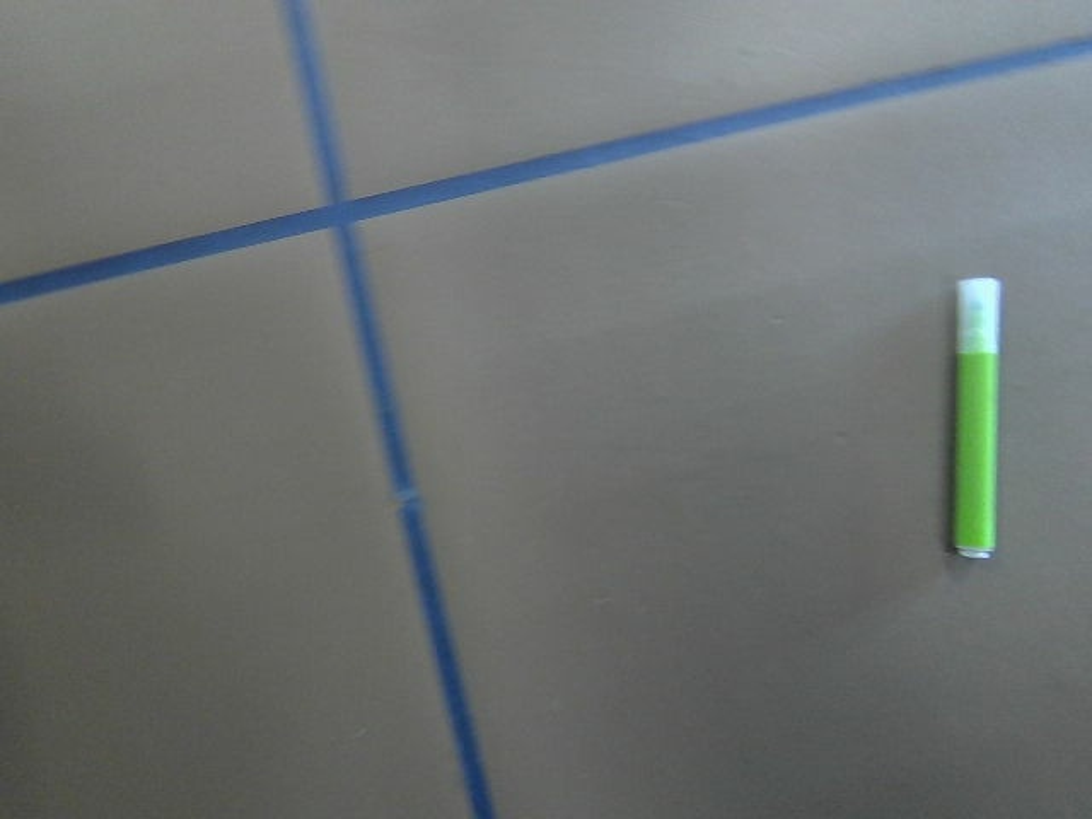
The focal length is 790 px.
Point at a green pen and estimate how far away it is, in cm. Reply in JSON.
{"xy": [976, 417], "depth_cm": 38.5}
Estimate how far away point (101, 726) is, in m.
0.357
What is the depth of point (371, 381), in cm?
36.8
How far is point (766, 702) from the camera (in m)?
0.376
